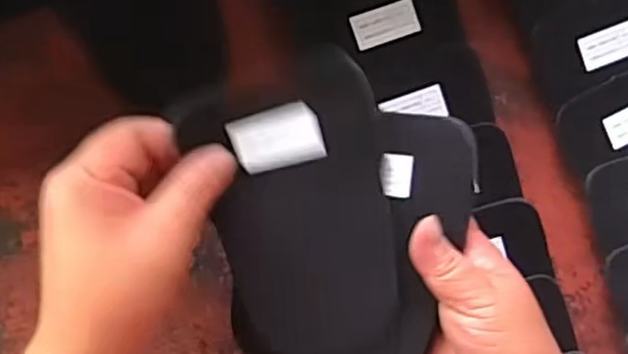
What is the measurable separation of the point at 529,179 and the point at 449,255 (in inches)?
5.78

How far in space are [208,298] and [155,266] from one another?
115 mm

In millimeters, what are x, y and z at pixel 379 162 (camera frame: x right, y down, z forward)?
(33, -6, 359)

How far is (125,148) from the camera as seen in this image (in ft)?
1.123

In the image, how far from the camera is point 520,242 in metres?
0.442

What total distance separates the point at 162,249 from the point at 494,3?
26.4 cm

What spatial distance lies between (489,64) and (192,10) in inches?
7.41

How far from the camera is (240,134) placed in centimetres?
36.0

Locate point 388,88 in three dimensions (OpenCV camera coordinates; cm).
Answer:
(4.6, -5.3, 44.8)

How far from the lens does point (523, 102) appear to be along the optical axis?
46.0cm

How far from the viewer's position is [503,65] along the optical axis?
1.514 ft

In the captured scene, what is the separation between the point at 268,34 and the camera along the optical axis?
45.3 centimetres

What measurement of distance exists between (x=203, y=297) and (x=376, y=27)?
197mm

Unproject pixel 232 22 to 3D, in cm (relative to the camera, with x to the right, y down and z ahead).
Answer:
(-4.9, -9.3, 45.9)

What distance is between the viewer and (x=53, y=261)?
32.9 centimetres

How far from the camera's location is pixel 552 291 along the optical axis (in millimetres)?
436

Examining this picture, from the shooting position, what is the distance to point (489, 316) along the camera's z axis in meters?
0.339
